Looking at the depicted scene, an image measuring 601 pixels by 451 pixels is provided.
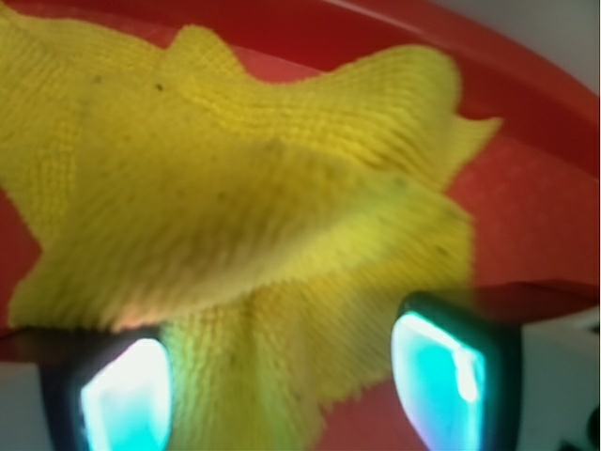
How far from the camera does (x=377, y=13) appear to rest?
0.230 ft

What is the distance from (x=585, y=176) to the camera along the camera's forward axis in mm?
92

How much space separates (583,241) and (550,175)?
25mm

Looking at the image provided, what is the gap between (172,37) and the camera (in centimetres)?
7.3

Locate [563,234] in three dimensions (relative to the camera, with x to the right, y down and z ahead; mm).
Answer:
(87, 1, 90)

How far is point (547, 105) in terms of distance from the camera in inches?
3.06

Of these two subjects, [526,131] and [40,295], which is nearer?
[40,295]

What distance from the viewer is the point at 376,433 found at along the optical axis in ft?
0.25

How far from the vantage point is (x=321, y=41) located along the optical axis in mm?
76

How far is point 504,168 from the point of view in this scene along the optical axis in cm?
8.7

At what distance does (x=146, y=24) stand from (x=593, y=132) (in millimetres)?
128

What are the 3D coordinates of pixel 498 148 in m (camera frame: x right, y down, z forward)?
(0.062, -0.024, 0.087)

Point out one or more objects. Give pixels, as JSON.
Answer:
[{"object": "yellow cloth", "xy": [281, 188]}]

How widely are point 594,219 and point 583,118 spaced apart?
0.119 ft

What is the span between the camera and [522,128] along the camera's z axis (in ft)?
0.28

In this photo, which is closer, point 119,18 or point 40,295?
point 40,295

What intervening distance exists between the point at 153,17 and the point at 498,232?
111 millimetres
